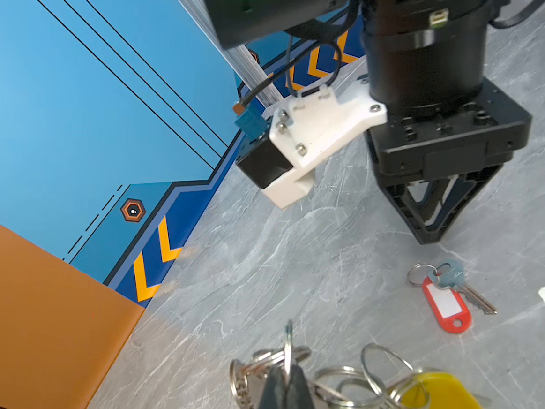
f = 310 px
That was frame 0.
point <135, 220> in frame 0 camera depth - 643 millimeters
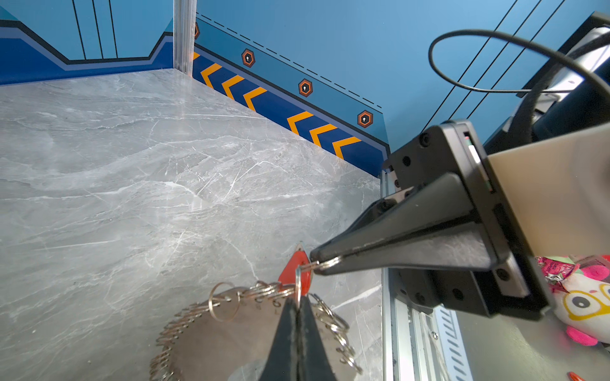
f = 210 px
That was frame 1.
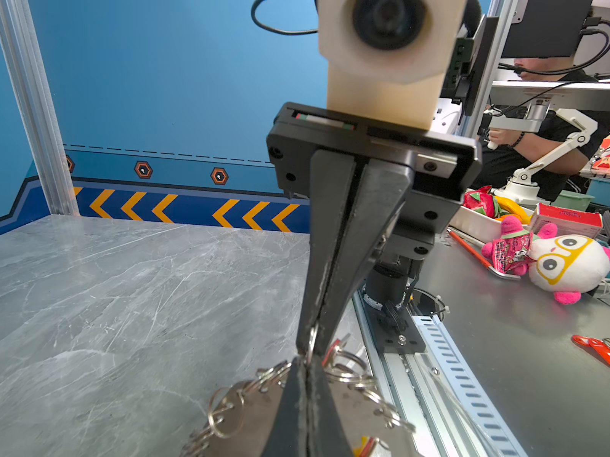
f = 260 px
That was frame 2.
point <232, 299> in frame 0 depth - 424 millimeters
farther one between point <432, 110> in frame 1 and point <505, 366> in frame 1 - Point <432, 110> in frame 1
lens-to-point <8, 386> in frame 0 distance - 496 millimeters
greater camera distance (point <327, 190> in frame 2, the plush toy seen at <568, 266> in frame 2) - The plush toy seen at <568, 266> in frame 2
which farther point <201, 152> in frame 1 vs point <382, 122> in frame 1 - Point <382, 122> in frame 1
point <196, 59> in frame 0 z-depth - 776 millimeters
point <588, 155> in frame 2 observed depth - 993 millimeters
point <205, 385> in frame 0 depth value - 360 millimeters
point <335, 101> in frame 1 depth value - 627 millimeters
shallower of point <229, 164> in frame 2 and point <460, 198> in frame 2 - Point <460, 198> in frame 2
